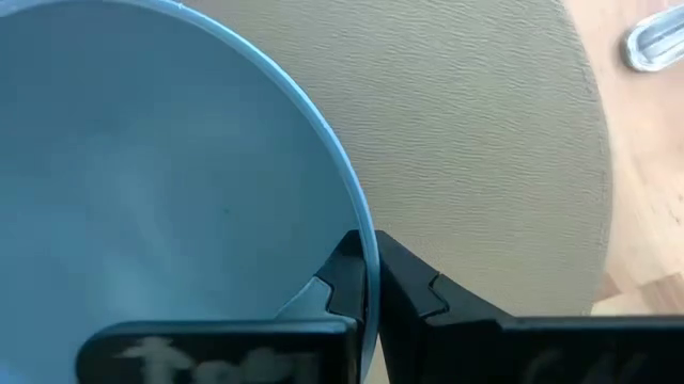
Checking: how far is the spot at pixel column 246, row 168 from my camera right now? 11.5 centimetres.
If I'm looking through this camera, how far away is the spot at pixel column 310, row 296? 6.6 centimetres.
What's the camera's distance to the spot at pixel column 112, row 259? 13.1 centimetres.
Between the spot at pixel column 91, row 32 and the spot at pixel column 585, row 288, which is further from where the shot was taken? The spot at pixel column 585, row 288.
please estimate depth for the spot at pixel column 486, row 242 16.8 centimetres.
